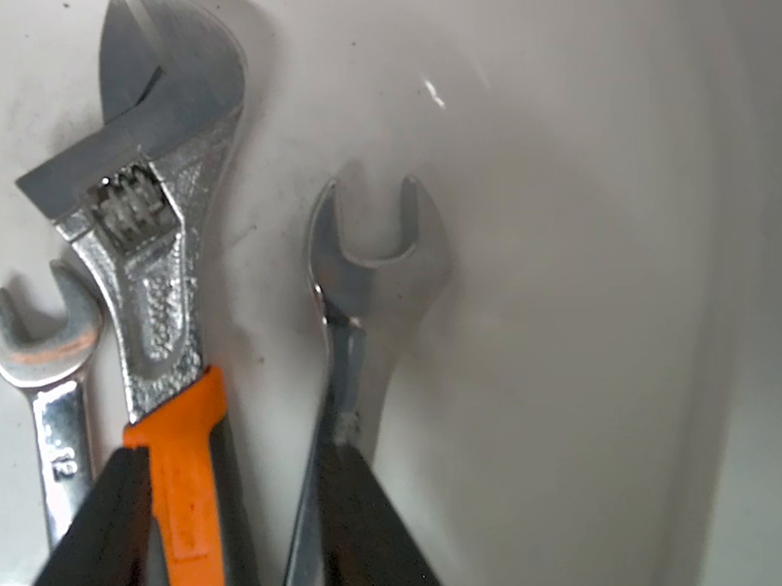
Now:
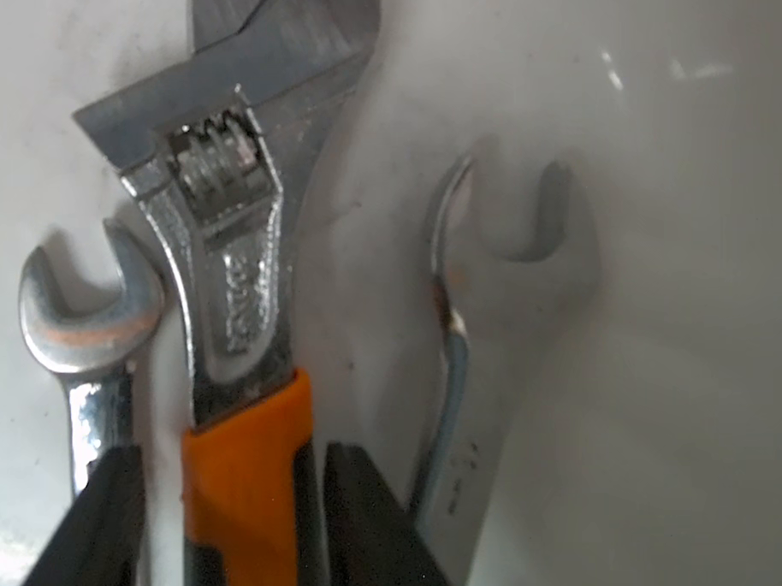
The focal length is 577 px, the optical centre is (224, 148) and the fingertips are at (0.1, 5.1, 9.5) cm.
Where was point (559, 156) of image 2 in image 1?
[412, 171]
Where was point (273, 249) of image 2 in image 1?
[180, 270]
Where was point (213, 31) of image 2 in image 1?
[118, 105]
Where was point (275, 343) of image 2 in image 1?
[190, 344]
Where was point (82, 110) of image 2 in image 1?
[23, 177]
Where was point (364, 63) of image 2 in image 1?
[237, 117]
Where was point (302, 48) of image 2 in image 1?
[187, 111]
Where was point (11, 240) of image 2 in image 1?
out of view
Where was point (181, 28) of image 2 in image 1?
[98, 104]
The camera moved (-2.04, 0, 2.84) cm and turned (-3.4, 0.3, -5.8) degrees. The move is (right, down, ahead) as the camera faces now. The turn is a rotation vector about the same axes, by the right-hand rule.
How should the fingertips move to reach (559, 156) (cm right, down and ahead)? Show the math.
Same point in image 1: (412, 171)
Lens distortion: small
Without the rotation = (412, 171) rotated by (3.4, -0.3, 5.8) degrees = (407, 155)
Disparity in x = 407 - 559 = -152 px
Pixels from centre = 407 - 224 = 183 px
Depth = (focal length * move right - pixels from centre * move ahead) / disparity = (577 * (-2.04) - 183 * 2.84) / (-152) = (-1177.08 - 519.72) / (-152) = -1696.8 / (-152) = 11.2 cm
Right of the camera = (x - centre x) * depth / focal length = (559 - 224) * 11.2 / 577 = 6.5 cm
Down from the camera = (y - centre y) * depth / focal length = (156 - 148) * 11.2 / 577 = 0.2 cm
Offset = (right, down, depth) - fingertips = (6.5, 0.2, 11.2) - (0.1, 5.1, 9.5) = (6.4, -4.9, 1.7) cm
Between the fingers? no
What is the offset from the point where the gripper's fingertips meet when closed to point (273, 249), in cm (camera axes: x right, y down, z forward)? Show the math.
Same point in image 1: (180, 270)
Lens distortion: small
Without the rotation = (180, 270) rotated by (3.4, -0.3, 5.8) degrees = (167, 230)
Disparity in x = 167 - 273 = -106 px
Pixels from centre = 167 - 224 = -57 px
Depth = (focal length * move right - pixels from centre * move ahead) / disparity = (577 * (-2.04) - (-57) * 2.84) / (-106) = (-1177.08 - (-161.88)) / (-106) = -1015.2 / (-106) = 9.6 cm
Right of the camera = (x - centre x) * depth / focal length = (273 - 224) * 9.6 / 577 = 0.8 cm
Down from the camera = (y - centre y) * depth / focal length = (249 - 148) * 9.6 / 577 = 1.7 cm
Offset = (right, down, depth) - fingertips = (0.8, 1.7, 9.6) - (0.1, 5.1, 9.5) = (0.7, -3.4, 0.1) cm
Between the fingers? no
